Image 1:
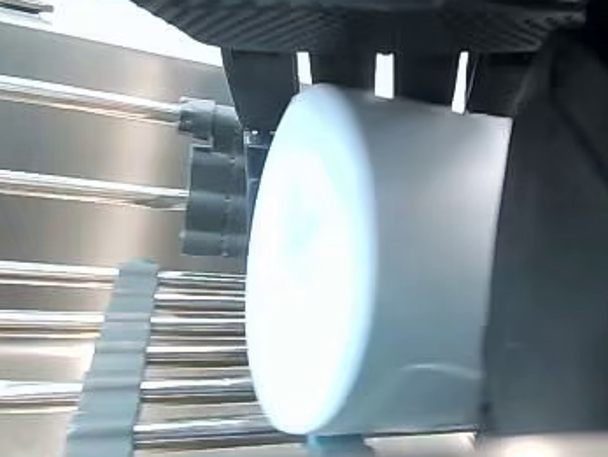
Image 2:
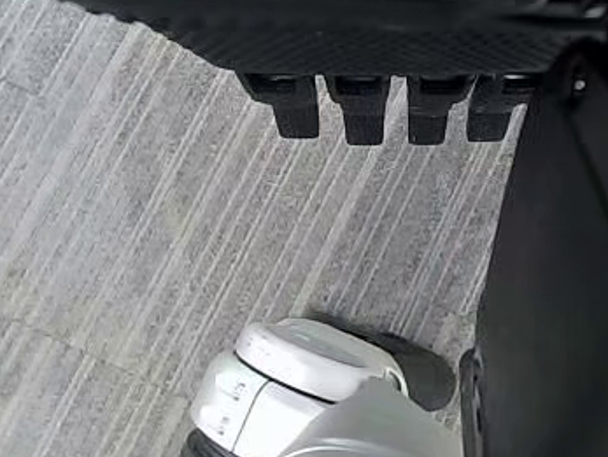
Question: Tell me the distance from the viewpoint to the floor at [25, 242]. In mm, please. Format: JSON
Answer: {"result_mm": 625}

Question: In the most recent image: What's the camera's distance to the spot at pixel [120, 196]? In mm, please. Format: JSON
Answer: {"result_mm": 616}

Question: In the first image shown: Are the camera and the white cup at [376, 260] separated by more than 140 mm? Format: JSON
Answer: {"result": false}

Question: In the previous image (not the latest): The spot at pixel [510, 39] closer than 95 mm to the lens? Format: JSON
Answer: {"result": true}

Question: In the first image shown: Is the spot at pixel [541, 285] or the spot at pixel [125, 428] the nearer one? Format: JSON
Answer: {"result": "spot at pixel [541, 285]"}

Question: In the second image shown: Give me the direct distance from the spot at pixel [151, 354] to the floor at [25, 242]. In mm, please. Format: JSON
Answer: {"result_mm": 179}

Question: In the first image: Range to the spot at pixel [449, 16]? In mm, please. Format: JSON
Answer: {"result_mm": 69}

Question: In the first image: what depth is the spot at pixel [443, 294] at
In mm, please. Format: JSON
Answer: {"result_mm": 78}

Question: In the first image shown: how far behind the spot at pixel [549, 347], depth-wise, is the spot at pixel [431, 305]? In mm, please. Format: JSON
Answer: {"result_mm": 21}

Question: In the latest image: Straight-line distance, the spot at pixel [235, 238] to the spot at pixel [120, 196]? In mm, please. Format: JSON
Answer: {"result_mm": 132}

